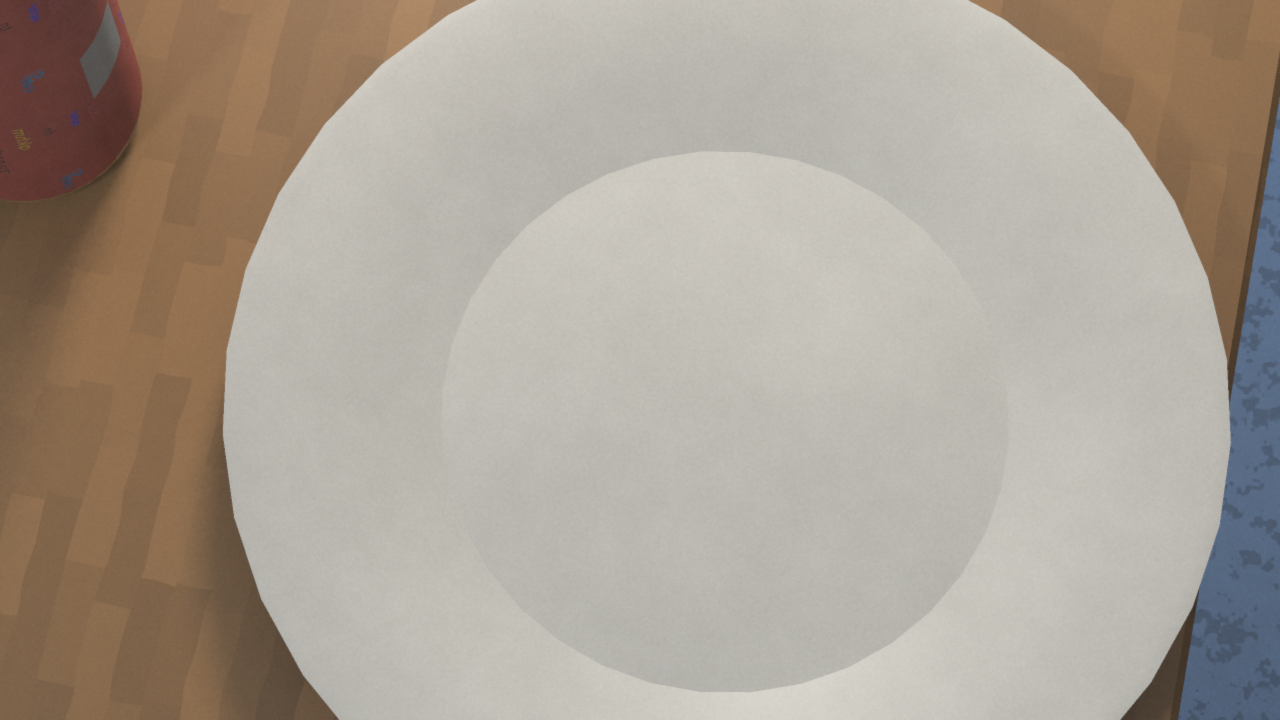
The camera sees the plate near (x=726, y=375) at a depth of 0.80 meters.
The segment joining the plate near (x=726, y=375) and the spot at pixel (x=1027, y=129) has a length of 0.09 meters.
The spot at pixel (x=1027, y=129) lies at roughly 0.81 meters from the camera.
The direct distance between the spot at pixel (x=89, y=16) and the spot at pixel (x=519, y=430) works out to 0.14 meters.
Looking through the camera, the spot at pixel (x=89, y=16) is about 0.75 meters away.
distance from the spot at pixel (x=407, y=542) to the spot at pixel (x=992, y=693) is roughly 0.13 meters
The scene depth at the spot at pixel (x=519, y=430) is 0.79 meters.
